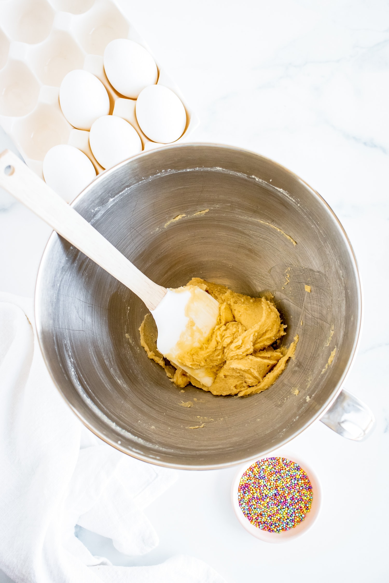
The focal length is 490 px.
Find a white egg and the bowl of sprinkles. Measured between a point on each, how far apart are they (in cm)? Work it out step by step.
White egg: at (83, 98), depth ≈ 42.2 cm
Bowl of sprinkles: at (276, 497), depth ≈ 45.3 cm
Difference across the image ≈ 39.8 cm
Depth difference = 45.3 - 42.2 = 3.1 cm
Straight-line distance = √(difference across the image² + depth difference²) = √(39.8² + 3.1²) = 39.9 cm
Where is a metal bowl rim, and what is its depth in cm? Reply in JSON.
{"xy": [314, 417], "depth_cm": 31.0}
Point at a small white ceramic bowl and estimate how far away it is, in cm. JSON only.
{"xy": [283, 533], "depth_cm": 44.3}
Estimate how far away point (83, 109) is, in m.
0.426
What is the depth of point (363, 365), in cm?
45.3
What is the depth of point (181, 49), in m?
0.457
